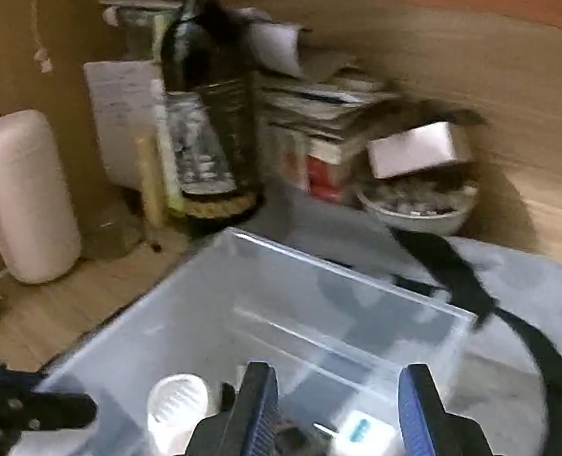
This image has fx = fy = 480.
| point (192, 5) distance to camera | 33.4 cm. |
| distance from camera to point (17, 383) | 20.2 cm. |
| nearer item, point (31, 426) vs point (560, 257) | Point (31, 426). |
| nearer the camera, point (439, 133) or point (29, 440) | Point (29, 440). |
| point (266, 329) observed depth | 32.9 cm. |
